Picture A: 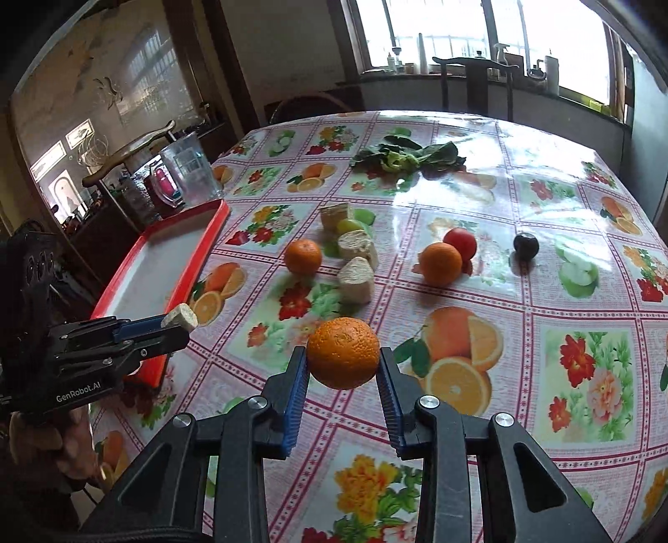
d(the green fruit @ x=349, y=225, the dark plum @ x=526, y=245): 17.9 centimetres
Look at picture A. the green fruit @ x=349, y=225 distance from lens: 25.7 centimetres
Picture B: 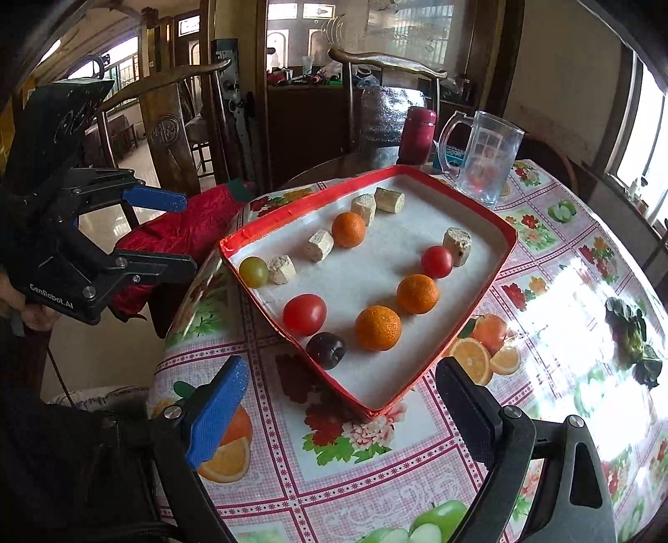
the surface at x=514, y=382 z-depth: 17.9 centimetres
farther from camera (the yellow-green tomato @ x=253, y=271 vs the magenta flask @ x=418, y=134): the magenta flask
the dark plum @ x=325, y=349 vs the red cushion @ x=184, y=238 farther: the red cushion
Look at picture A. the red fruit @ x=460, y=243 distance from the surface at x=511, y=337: 9.2 centimetres
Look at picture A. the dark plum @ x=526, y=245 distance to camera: 19.5 centimetres
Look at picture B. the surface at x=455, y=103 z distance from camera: 109.7 centimetres
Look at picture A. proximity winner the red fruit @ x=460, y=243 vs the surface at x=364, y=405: the surface at x=364, y=405
